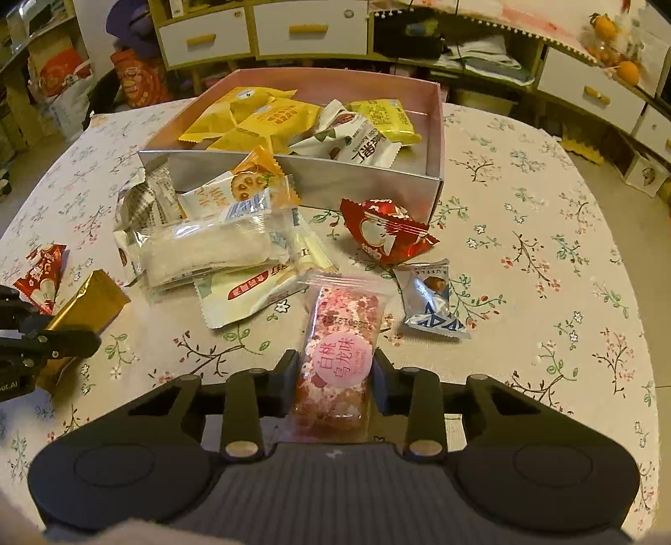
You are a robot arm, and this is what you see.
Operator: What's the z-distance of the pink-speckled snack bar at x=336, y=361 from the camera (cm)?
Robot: 12.9 centimeters
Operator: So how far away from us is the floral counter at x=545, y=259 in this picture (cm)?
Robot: 20.4 centimeters
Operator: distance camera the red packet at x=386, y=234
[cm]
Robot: 17.1 centimeters
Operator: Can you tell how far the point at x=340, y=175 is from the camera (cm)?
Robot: 19.7 centimeters
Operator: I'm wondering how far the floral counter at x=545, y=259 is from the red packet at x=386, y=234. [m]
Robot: 0.142 meters
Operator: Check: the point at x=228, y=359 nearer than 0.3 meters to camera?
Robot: Yes
